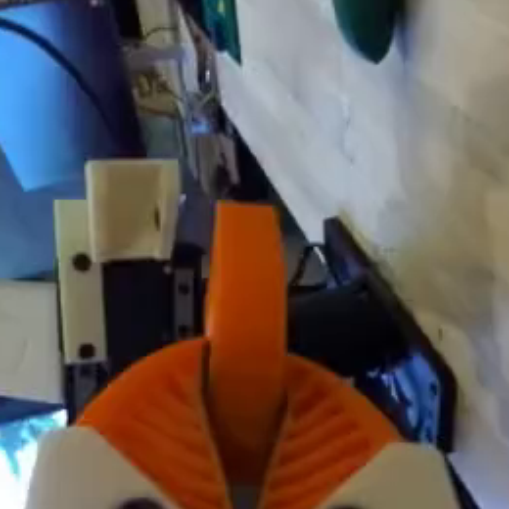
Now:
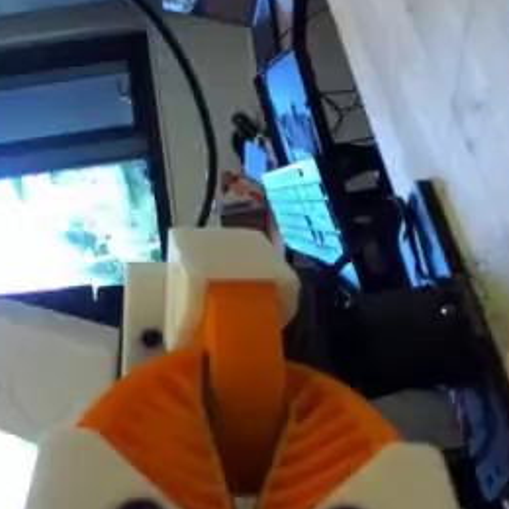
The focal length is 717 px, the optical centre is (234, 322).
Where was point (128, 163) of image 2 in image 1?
hidden
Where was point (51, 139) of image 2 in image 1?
hidden
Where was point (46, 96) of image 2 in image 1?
hidden
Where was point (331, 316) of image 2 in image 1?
hidden
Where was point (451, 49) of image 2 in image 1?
[326, 99]
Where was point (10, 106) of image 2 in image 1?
out of view
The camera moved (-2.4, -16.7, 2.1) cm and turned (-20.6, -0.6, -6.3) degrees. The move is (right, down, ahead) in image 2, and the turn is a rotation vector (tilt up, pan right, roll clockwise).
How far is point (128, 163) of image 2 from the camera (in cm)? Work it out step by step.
Match in image 1: hidden, so can't triangulate
Depth ~ 326.7 cm
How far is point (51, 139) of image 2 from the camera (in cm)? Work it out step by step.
Match in image 1: hidden, so can't triangulate
Depth ~ 327.9 cm
